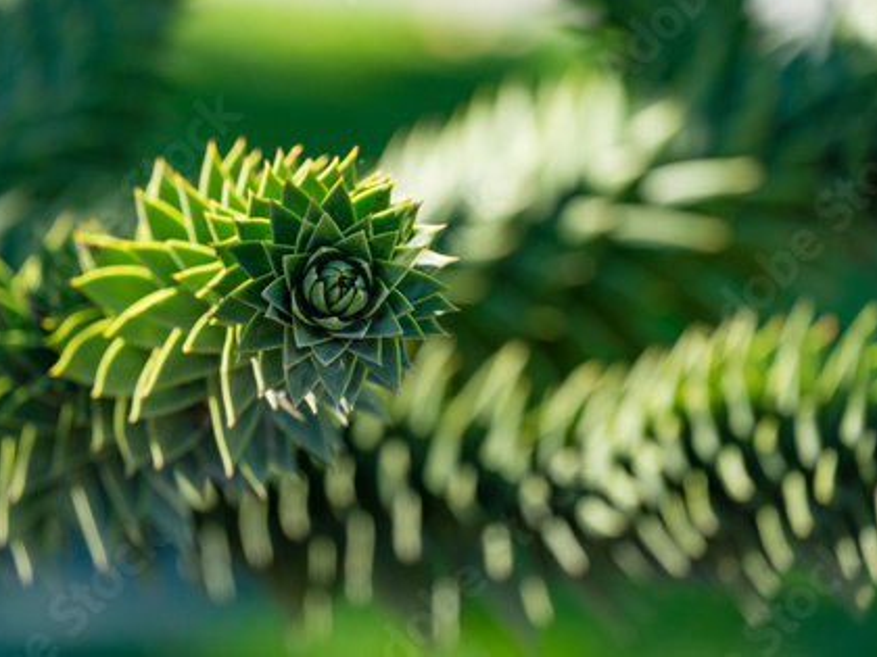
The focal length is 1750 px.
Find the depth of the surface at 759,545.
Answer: Approximately 61.8 cm
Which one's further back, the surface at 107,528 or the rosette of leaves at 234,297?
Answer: The surface at 107,528
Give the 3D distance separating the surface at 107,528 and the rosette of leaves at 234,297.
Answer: Approximately 12.3 cm
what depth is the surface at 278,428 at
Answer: Approximately 53.7 cm
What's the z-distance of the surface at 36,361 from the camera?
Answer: Approximately 56.0 cm
